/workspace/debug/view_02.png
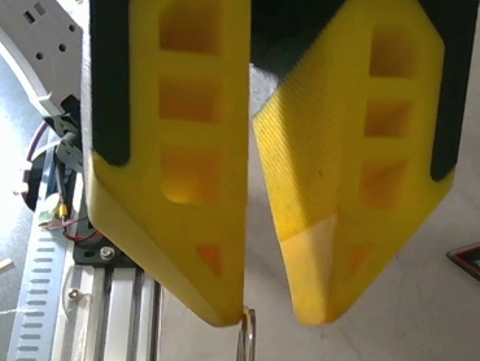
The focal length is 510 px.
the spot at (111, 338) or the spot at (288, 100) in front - the spot at (288, 100)
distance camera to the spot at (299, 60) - 0.119 m
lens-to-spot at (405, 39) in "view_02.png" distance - 0.099 m
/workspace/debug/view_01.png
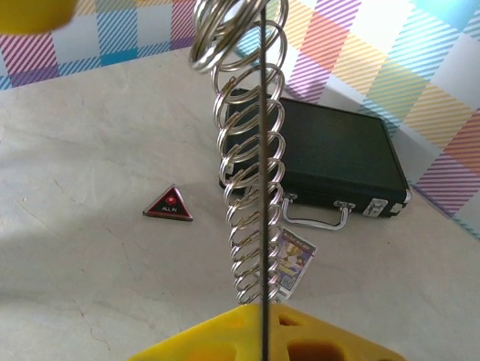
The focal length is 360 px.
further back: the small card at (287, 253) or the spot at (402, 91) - the spot at (402, 91)
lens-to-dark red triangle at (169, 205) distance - 0.517 m
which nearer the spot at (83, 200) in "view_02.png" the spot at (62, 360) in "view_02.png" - the spot at (62, 360) in "view_02.png"
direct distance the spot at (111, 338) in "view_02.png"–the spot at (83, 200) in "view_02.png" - 0.150 m
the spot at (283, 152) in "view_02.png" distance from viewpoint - 0.125 m
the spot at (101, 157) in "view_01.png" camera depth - 0.560 m
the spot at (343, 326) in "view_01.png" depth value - 0.447 m
